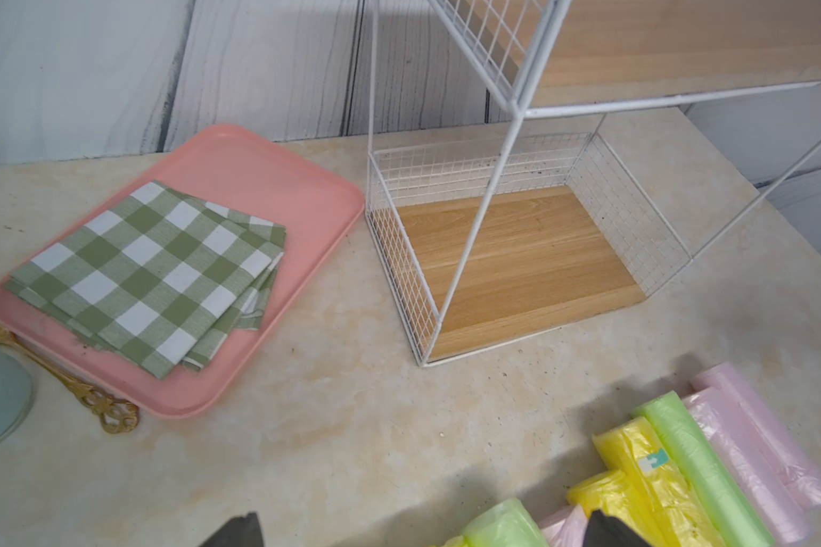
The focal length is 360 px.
Relative to the jaws and in their own frame, the pink tray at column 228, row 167 is 21.6 cm to the left, 5.3 cm up and 38.9 cm forward.
From the fingertips, the distance to the green roll at column 736, row 522 comes to 33.3 cm.
Only counting the approach direction, the pink roll at column 807, row 484 is forward of the fingertip plane by 16.5 cm.
The thin golden fork lies at roughly 28.4 cm from the camera.
